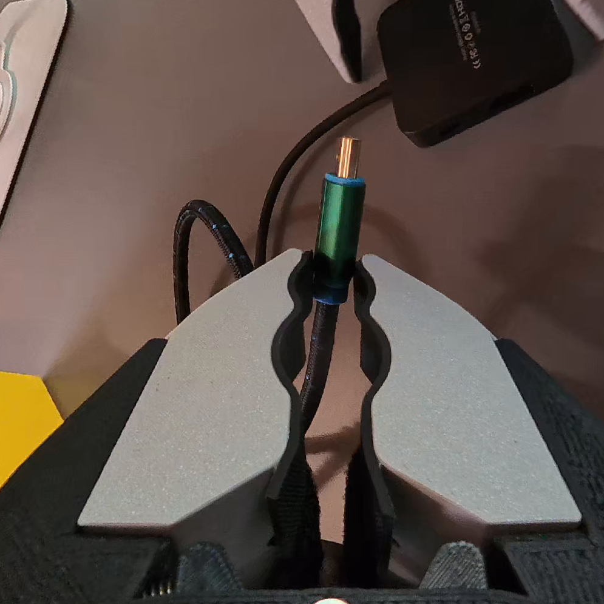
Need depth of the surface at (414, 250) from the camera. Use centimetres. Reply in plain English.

About 18.3 cm from the camera.

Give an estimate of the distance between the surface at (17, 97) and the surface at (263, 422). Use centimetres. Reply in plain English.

That's roughly 47.5 cm.

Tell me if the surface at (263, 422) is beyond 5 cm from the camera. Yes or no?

yes

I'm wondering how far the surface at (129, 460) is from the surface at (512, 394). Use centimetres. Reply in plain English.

About 6.1 cm.

